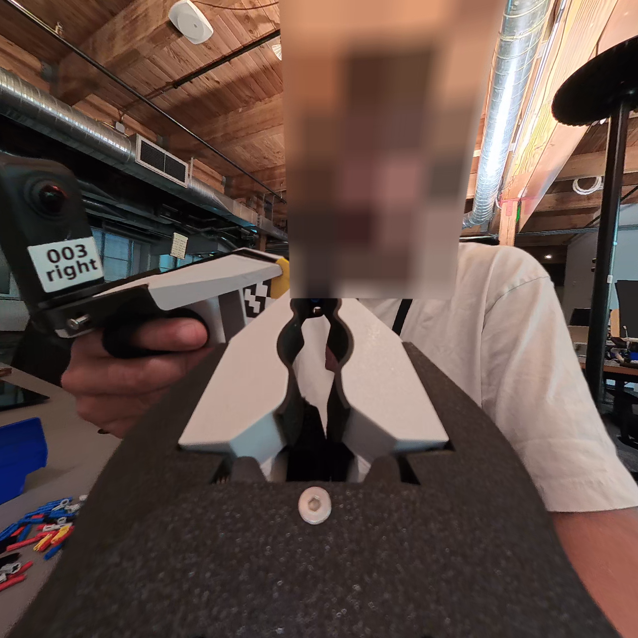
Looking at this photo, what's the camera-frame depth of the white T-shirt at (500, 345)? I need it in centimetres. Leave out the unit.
32.0

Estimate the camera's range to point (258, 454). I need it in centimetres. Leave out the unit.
6.7

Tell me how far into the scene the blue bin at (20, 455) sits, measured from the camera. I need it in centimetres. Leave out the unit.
33.6

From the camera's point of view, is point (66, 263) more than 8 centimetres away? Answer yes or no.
Yes.

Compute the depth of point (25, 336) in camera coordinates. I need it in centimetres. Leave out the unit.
109.3

